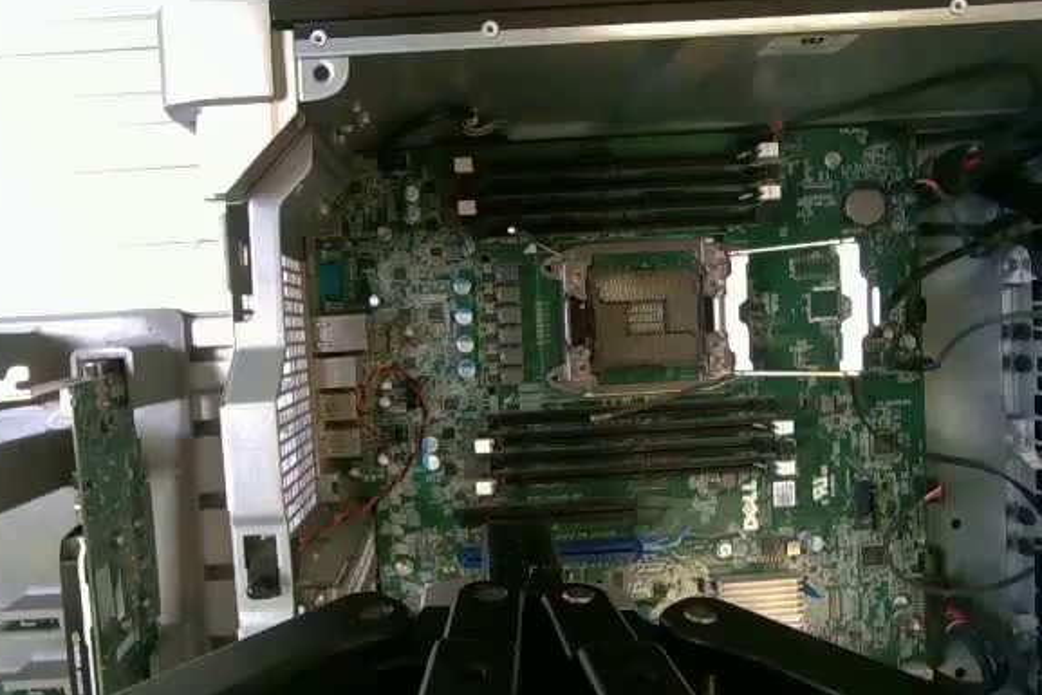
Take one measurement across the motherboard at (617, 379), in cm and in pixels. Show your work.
Physical span ~ 22.8 cm
Edges: (608, 140), (625, 591)
Apparent span = sqrt((625 - 608)**2 + (591 - 140)**2) = 451 px
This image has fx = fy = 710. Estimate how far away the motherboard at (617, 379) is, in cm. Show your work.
Distance from the camera = focal length * physical span / apparent span = 710 * 22.8 / 451 = 35.9 cm
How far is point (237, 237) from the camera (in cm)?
22.2
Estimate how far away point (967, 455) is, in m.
0.38
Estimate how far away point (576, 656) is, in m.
0.09
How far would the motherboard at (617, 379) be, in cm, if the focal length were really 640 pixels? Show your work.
Distance from the camera = focal length * physical span / apparent span = 640 * 22.8 / 451 = 32.4 cm
